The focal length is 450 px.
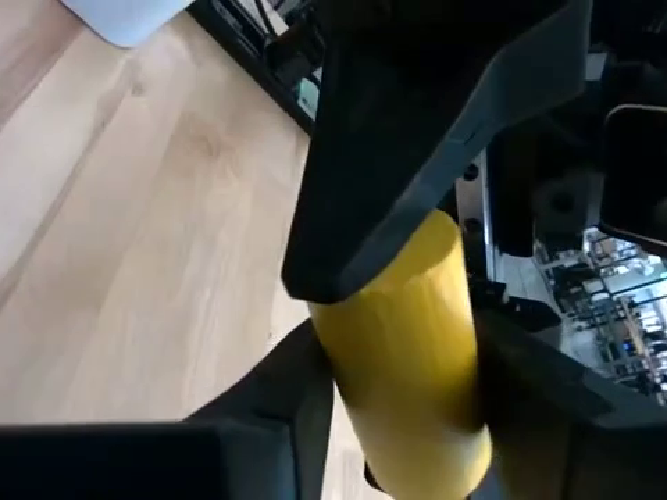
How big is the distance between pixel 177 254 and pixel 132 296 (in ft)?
0.174

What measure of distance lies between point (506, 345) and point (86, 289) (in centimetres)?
27.5

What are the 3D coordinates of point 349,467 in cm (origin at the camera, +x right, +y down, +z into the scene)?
(1.5, 20.4, 41.9)

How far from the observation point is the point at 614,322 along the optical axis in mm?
4387

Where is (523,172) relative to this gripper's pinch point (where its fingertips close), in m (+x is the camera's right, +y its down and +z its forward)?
(0.044, -0.044, 0.033)

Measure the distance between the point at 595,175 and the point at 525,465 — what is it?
0.334ft

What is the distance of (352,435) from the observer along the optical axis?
1.447 feet

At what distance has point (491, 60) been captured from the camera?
0.287ft

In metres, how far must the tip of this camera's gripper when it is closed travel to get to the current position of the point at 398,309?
0.035

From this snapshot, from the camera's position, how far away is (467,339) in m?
0.085

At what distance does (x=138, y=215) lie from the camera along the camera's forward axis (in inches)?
13.24

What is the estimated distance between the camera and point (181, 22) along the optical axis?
0.463 m

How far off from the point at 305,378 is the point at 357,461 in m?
0.404

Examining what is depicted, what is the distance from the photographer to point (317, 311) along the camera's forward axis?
82mm

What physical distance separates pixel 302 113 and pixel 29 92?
31.6 cm

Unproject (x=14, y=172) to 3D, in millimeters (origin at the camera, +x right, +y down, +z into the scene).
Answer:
(-190, -46, 277)

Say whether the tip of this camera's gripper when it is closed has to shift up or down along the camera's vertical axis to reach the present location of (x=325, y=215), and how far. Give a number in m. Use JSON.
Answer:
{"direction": "up", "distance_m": 0.026}

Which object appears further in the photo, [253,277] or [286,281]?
[253,277]

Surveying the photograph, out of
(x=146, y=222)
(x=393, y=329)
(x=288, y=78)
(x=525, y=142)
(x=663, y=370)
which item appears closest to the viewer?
(x=393, y=329)

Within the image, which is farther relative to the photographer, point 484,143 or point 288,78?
point 288,78

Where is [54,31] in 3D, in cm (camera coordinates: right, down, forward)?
(-20.3, -16.0, 33.7)

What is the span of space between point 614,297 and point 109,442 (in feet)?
17.447

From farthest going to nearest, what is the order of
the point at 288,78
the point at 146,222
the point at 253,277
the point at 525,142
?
the point at 288,78 > the point at 253,277 > the point at 146,222 > the point at 525,142

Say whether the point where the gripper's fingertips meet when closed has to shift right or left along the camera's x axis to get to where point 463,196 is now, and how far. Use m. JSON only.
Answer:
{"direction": "right", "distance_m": 0.026}

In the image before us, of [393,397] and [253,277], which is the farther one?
[253,277]

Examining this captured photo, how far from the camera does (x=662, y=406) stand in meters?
0.059

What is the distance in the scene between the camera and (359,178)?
8.6cm
